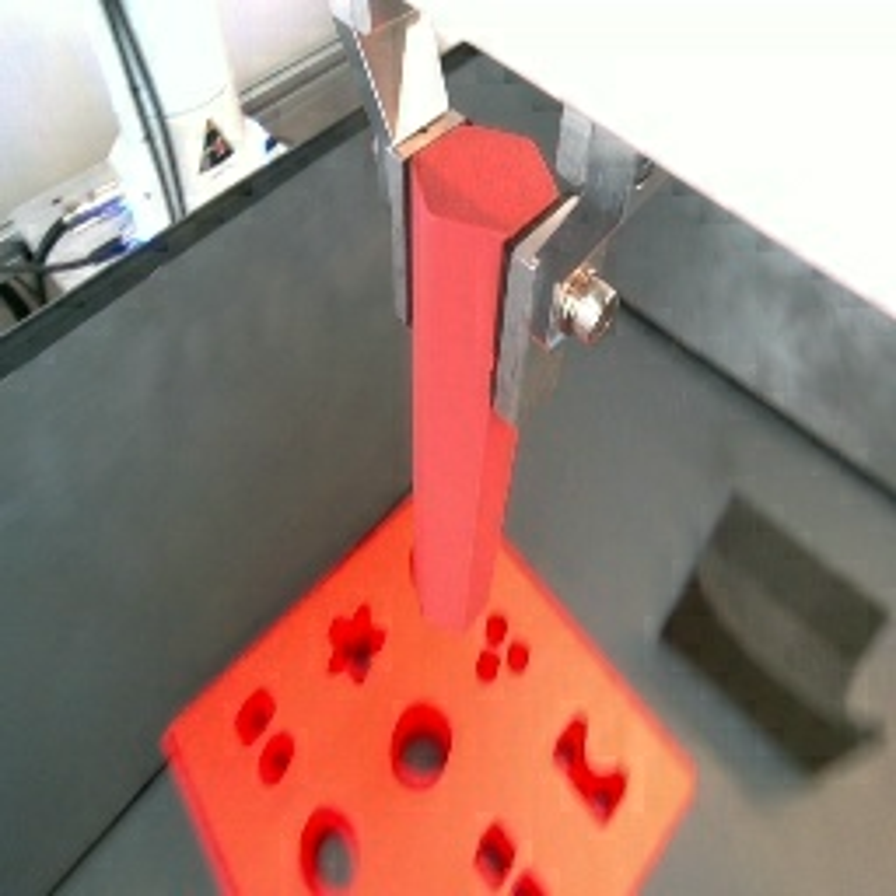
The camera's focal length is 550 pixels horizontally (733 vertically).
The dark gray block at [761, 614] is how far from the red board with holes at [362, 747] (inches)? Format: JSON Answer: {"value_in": 12.1}
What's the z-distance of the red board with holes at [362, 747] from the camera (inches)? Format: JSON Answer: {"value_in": 12.9}
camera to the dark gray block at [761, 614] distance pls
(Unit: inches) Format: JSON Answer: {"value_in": 16.4}
